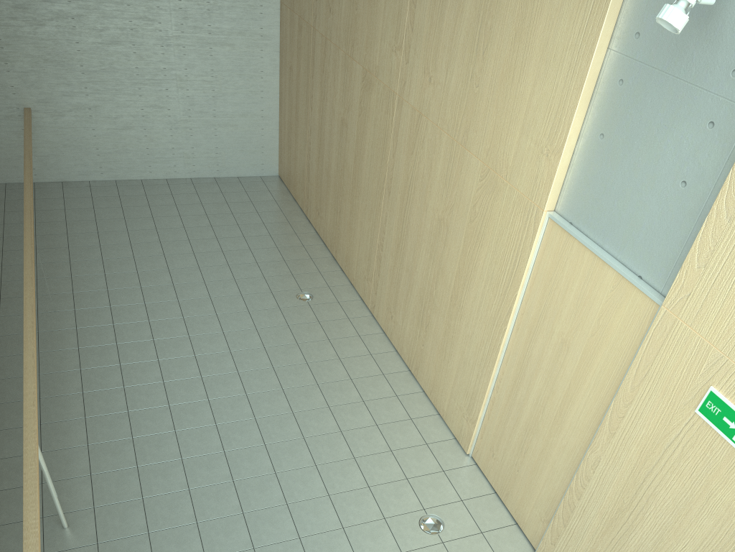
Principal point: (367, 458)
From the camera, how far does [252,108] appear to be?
317 inches

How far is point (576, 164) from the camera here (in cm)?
340

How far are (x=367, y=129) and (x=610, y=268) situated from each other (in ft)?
11.3

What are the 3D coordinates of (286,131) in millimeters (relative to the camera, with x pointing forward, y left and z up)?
(8065, 1077, 4317)

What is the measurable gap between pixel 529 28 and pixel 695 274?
1840mm

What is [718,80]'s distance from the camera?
256 cm

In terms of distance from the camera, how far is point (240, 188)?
27.3 feet

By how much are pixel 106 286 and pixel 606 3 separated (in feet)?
16.6

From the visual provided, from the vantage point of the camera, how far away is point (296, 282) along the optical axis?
671 centimetres

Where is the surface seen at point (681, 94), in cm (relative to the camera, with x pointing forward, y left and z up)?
(273, -141, 163)

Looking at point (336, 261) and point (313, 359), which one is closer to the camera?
point (313, 359)

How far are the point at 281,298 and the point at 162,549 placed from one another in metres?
3.33

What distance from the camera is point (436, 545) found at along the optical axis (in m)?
4.35

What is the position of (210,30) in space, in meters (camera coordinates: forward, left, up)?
(7.30, 1.88, 5.12)

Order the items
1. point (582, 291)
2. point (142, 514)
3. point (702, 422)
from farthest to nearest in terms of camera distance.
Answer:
1. point (142, 514)
2. point (582, 291)
3. point (702, 422)

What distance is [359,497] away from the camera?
459 cm

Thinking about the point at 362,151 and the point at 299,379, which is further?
the point at 362,151

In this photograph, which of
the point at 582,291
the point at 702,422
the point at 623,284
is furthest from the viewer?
the point at 582,291

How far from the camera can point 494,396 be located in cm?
453

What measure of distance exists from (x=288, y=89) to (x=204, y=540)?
6.24m

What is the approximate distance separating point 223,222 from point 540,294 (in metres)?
5.05

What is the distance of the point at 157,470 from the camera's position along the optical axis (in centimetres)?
455

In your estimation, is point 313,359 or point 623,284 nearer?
point 623,284
